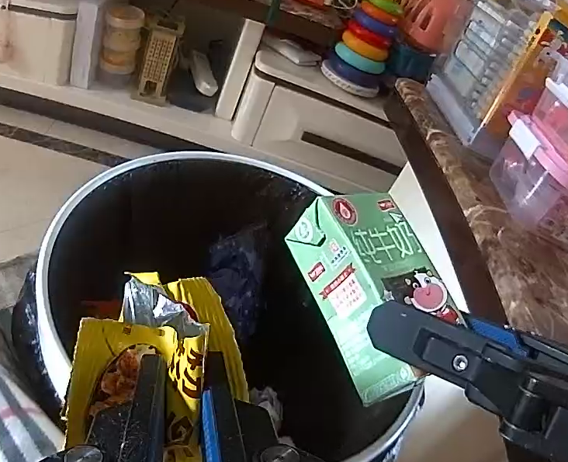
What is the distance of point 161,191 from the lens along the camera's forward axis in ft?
0.925

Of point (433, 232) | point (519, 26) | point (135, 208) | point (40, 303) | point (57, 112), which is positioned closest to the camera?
point (40, 303)

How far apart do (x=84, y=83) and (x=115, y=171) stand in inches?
35.48

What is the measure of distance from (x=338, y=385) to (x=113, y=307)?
0.494 ft

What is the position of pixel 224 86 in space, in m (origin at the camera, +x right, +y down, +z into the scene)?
(-0.131, -0.341, 1.094)

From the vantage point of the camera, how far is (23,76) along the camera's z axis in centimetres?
95.9

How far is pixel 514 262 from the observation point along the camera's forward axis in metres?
0.482

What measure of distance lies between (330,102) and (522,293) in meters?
0.688

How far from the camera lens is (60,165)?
977 mm

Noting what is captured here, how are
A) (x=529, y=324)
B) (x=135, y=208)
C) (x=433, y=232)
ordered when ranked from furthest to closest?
(x=433, y=232), (x=529, y=324), (x=135, y=208)

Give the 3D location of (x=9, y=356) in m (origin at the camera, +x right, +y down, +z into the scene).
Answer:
(-0.126, 0.060, 0.192)

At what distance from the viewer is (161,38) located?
100.4 centimetres

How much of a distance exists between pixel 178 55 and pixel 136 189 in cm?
102.2

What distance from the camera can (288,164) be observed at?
3.685ft

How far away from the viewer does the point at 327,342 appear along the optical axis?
1.008ft

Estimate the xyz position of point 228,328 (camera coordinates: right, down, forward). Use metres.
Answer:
(-0.014, 0.025, 0.123)

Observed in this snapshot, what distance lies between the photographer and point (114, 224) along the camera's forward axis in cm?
26.5

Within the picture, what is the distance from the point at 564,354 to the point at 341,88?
0.919 meters

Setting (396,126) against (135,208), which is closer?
(135,208)

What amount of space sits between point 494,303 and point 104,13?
0.950m

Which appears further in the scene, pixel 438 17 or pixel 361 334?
pixel 438 17

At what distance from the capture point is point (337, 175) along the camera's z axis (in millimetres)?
1140
